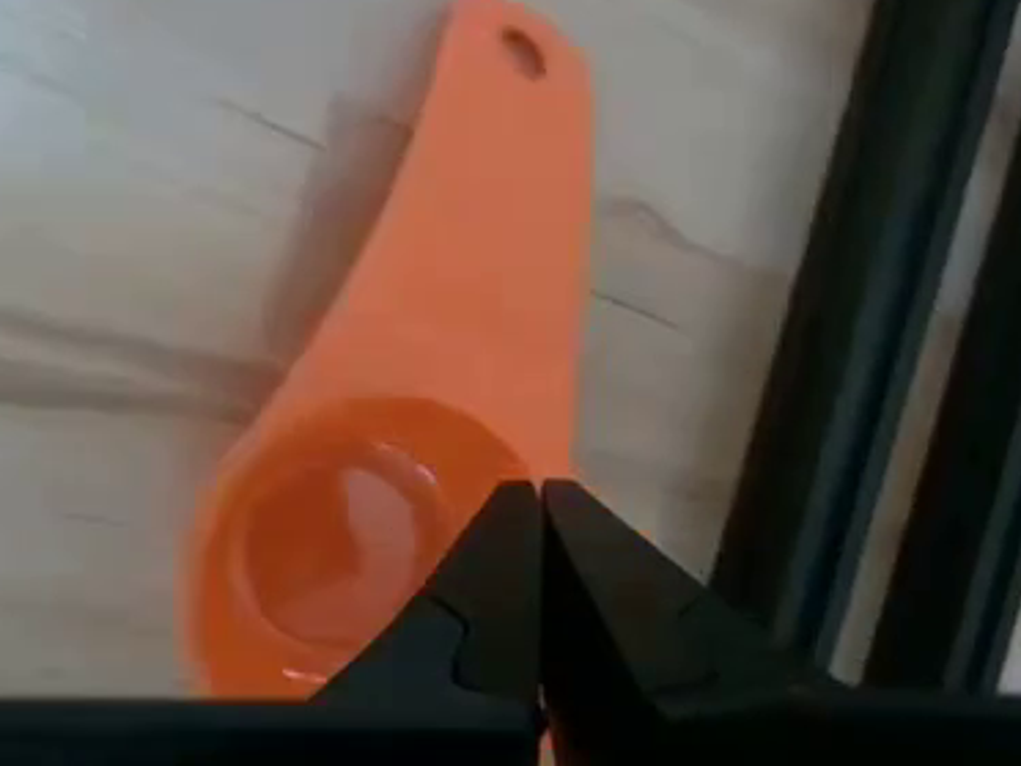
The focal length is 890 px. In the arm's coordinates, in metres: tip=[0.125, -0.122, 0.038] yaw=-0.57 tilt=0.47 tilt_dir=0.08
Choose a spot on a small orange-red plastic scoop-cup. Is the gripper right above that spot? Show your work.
Small orange-red plastic scoop-cup: pixel (415, 415)
Where the gripper would land: (431, 468)
Gap right in the image ≈ -0.003 m
Gap up in the image ≈ 0.009 m
Image right, in the arm's axes = (cos(yaw), sin(yaw)) = (cos(-0.57), sin(-0.57)) = (0.842, -0.540)
Image up, in the arm's axes = (-sin(yaw), cos(yaw)) = (0.540, 0.842)
Move = gap right * image right + gap up * image up = -0.003 * (0.842, -0.540) + 0.009 * (0.540, 0.842) = (0.002, 0.009) m
Goal = tip + move = (0.125, -0.122) + (0.002, 0.009) = (0.127, -0.113) m
Length of the move = sqrt(0.002^2 + 0.009^2) = 0.009 m
Lined up (within 0.02 m)? 0.009 < 0.02, so yes
